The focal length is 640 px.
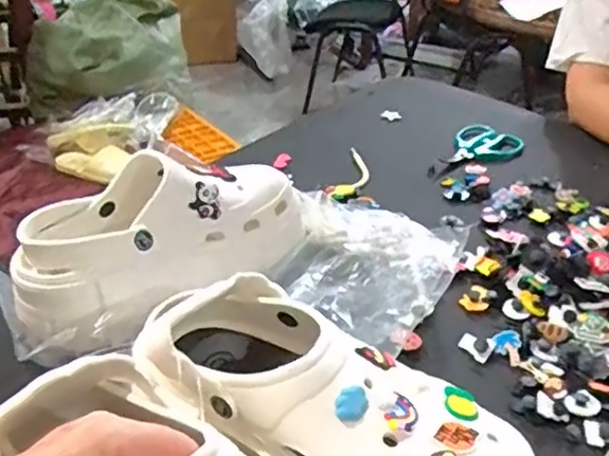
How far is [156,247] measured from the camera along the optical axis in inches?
19.50

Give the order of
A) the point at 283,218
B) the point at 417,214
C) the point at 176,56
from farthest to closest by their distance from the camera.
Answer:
1. the point at 176,56
2. the point at 417,214
3. the point at 283,218

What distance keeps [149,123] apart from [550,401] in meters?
1.37

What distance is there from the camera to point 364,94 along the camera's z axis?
3.297 ft

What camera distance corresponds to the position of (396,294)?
0.54 metres

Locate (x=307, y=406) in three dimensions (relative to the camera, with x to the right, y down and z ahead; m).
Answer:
(0.002, 0.095, 0.338)

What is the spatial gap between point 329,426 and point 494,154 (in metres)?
0.56

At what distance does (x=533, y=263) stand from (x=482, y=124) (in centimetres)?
33.7

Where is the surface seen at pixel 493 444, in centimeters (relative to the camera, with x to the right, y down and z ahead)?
(9.9, 11.4, 33.3)

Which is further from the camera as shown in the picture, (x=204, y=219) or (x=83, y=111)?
(x=83, y=111)

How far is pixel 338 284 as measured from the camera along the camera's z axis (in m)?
0.55

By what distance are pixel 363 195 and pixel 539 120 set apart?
1.277 feet

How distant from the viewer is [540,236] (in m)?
0.65

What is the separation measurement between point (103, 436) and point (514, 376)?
13.17 inches

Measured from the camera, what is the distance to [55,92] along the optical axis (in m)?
1.65

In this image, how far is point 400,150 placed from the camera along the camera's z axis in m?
0.82

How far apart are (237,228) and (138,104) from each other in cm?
130.3

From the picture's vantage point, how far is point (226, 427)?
374 millimetres

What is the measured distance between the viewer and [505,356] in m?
0.50

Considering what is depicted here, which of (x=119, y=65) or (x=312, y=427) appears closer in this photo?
(x=312, y=427)

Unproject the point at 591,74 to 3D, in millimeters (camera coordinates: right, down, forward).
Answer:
(407, -218, 899)

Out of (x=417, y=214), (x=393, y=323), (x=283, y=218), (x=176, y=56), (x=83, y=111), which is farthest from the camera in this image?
(x=176, y=56)

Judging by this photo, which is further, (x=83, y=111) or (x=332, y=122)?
(x=83, y=111)
